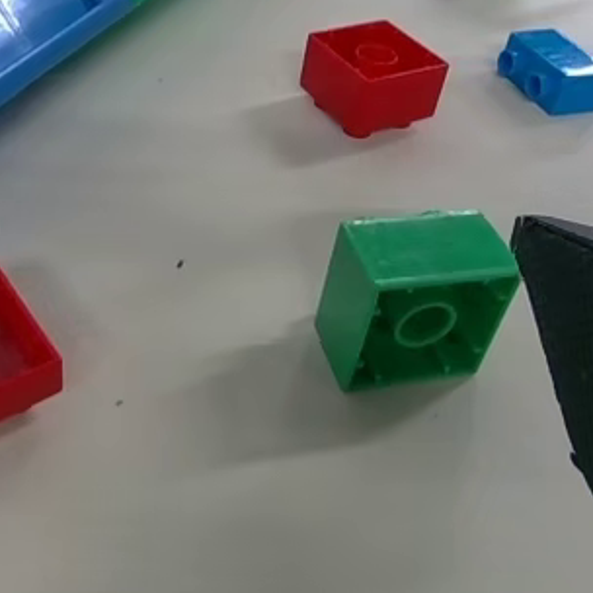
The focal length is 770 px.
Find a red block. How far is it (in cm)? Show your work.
Pixel: (369, 77)
Edge pixels: (306, 90), (446, 66)
Size in pixels = √((446 - 306)² + (90 - 66)²) = 142 px
Real size ≈ 4.4 cm
Distance = focal length × real size / size in pixels = 770 × 4.4 / 142 = 23.9 cm
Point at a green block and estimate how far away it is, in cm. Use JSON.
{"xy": [422, 287], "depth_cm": 14.5}
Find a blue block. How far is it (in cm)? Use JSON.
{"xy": [543, 63], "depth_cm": 25.8}
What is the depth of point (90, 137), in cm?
22.9
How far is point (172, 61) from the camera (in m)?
0.267
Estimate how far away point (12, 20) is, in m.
0.203
